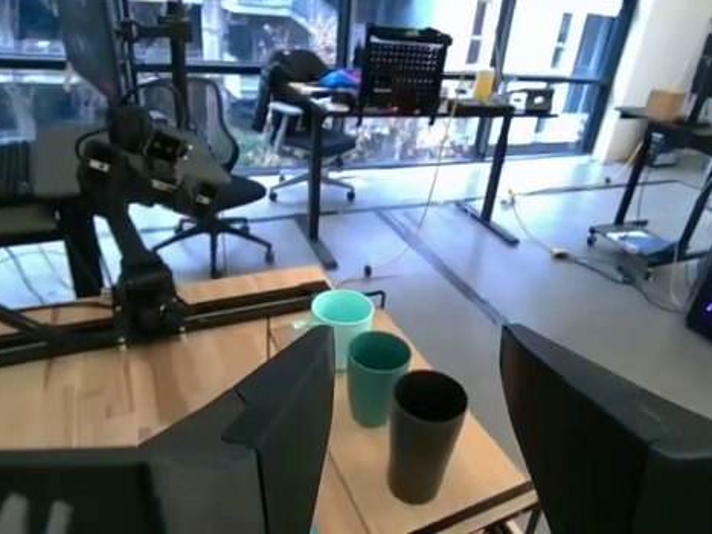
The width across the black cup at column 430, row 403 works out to 7 cm.
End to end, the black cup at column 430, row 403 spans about 15 cm.
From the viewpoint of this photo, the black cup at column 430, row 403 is 54 cm away.
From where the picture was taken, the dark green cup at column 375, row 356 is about 64 cm away.
